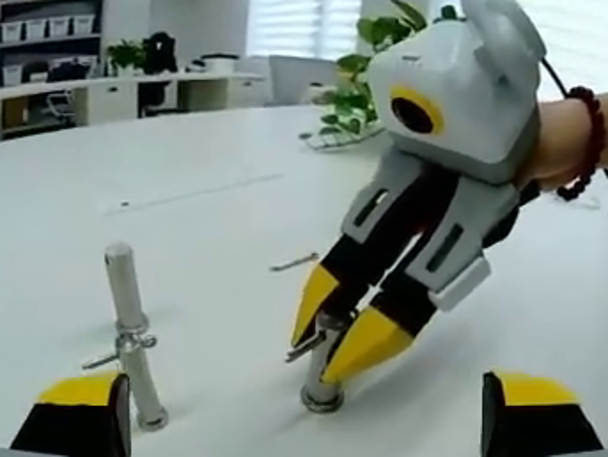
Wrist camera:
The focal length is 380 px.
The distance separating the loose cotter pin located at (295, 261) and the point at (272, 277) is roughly 4 cm.
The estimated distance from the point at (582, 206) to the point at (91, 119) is 299 cm.
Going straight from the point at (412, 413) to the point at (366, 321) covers 8 cm.
